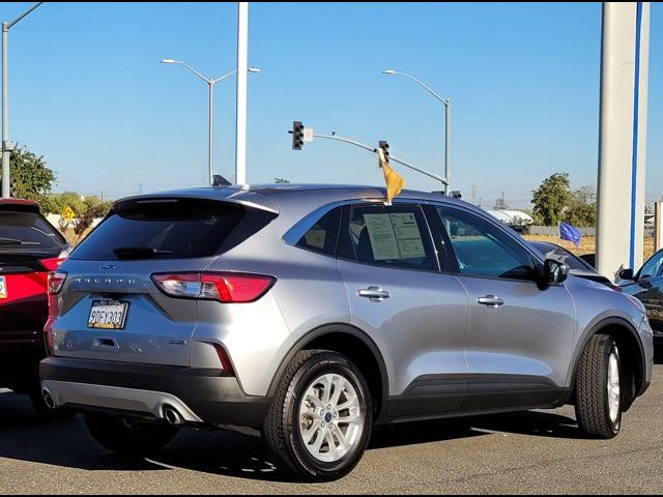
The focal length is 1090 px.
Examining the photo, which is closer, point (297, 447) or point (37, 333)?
point (297, 447)

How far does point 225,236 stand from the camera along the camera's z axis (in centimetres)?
614

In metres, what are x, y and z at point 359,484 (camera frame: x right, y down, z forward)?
(0.16, 1.36, 6.29)

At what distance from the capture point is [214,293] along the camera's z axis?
5.85 meters

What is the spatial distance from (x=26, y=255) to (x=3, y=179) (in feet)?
69.4

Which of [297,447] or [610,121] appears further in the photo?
[610,121]

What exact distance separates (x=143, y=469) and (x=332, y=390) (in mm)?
1375

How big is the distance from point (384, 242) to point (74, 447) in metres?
2.69

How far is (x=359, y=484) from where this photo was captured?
20.6 ft

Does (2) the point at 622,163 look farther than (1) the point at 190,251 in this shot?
Yes

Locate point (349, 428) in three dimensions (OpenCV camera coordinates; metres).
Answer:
(0.11, 1.06, 6.40)

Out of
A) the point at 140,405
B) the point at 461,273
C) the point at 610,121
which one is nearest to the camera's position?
the point at 140,405

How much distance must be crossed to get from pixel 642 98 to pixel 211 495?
15.9m

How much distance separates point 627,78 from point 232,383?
1554cm

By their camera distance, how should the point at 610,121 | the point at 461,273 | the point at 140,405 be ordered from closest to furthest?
the point at 140,405 → the point at 461,273 → the point at 610,121

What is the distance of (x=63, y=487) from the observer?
6164 millimetres

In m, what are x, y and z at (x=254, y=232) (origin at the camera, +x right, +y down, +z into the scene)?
(-0.44, -0.09, 6.19)

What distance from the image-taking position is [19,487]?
20.2ft

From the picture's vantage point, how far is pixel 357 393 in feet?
21.0

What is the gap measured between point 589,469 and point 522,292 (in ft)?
4.29

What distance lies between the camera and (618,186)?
20.0 metres

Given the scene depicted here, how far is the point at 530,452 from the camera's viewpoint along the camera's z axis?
24.2 ft

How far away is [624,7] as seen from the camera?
63.8 feet
